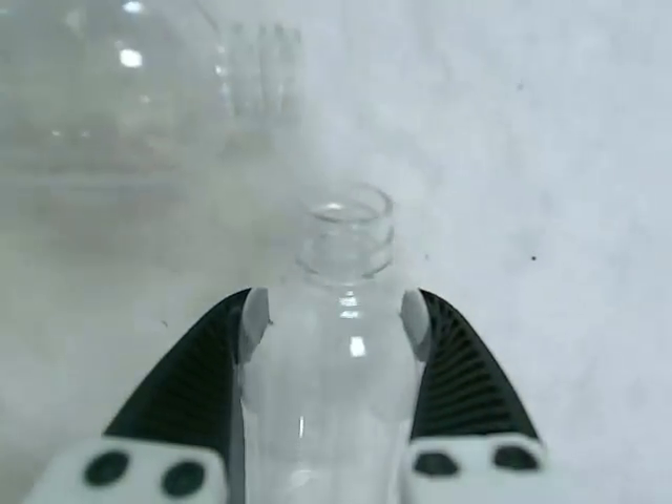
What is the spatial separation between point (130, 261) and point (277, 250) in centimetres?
4.4

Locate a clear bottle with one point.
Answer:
(342, 347)

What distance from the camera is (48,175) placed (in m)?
0.132

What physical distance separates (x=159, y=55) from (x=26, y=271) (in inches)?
3.04

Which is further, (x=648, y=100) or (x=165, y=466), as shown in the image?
(x=648, y=100)

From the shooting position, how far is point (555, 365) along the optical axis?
14.5 cm

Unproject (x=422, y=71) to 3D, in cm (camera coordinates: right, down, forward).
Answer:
(1.9, -4.5, 11.8)

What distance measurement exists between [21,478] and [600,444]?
0.668 feet

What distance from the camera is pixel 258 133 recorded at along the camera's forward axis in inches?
4.94

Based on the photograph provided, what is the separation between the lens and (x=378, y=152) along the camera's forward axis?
125 mm

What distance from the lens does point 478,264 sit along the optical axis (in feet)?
0.443

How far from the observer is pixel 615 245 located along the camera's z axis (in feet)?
0.431

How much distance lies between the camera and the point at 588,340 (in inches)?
5.59

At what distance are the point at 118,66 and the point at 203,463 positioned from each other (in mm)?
99

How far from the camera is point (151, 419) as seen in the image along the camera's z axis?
0.278 ft

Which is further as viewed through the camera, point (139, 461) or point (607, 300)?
point (607, 300)

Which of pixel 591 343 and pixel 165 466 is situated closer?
pixel 165 466

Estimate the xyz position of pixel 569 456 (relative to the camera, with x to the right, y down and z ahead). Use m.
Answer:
(0.074, 0.067, 0.157)
